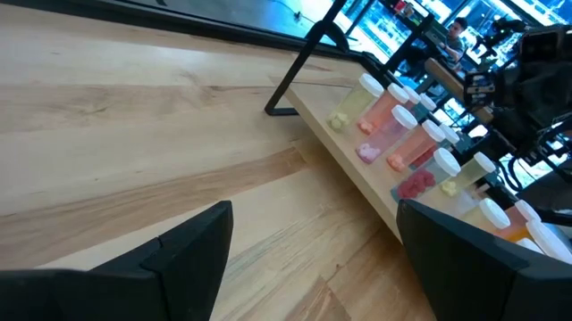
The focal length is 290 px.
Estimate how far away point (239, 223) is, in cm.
22.1
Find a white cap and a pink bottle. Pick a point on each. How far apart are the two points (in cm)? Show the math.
White cap: at (448, 163), depth ≈ 24.9 cm
Pink bottle: at (399, 124), depth ≈ 26.9 cm
Difference in the image plane ≈ 5.0 cm
Depth difference = 26.9 − 24.9 = 2.0 cm
Total distance = √(difference in the image plane² + depth difference²) = √(5.0² + 2.0²) = 5.4 cm
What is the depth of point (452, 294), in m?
0.076
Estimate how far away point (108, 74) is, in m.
0.243
